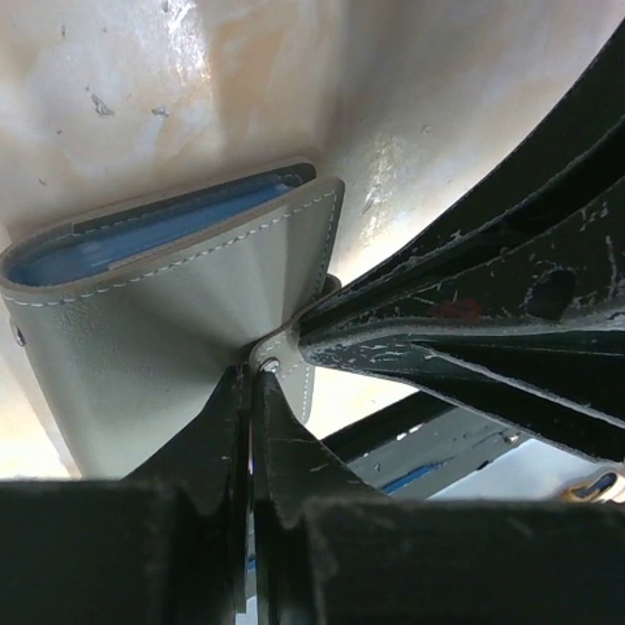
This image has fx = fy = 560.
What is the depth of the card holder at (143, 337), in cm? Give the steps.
True span ≈ 7.6 cm
Opposite edges: (36, 375), (336, 231)
Span in the image = sqrt((336 - 36)^2 + (375 - 231)^2) = 333 px
Depth = focal length * true span / span in the image = 560 * 7.6 / 333 = 12.8 cm
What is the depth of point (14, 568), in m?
0.03
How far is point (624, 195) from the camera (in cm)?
7.4
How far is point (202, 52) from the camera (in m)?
0.10
